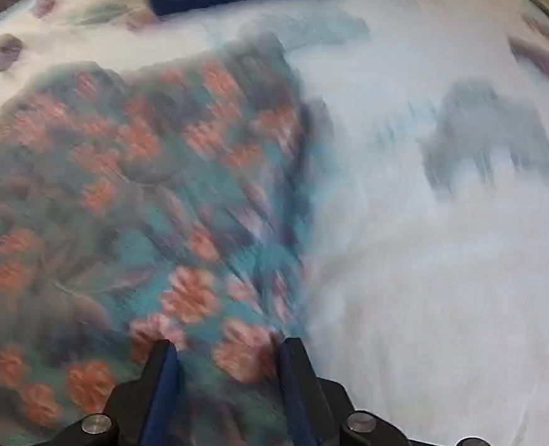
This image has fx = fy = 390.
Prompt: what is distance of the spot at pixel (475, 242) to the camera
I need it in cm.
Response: About 14.3 cm.

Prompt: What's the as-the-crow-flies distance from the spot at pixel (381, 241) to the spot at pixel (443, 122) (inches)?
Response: About 3.7 in.

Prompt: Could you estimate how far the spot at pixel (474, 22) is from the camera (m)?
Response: About 0.362 m.

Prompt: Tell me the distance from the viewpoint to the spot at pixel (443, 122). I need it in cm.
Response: About 19.4 cm.

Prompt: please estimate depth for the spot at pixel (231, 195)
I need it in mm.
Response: About 145 mm.

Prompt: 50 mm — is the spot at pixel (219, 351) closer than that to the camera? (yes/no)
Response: No.

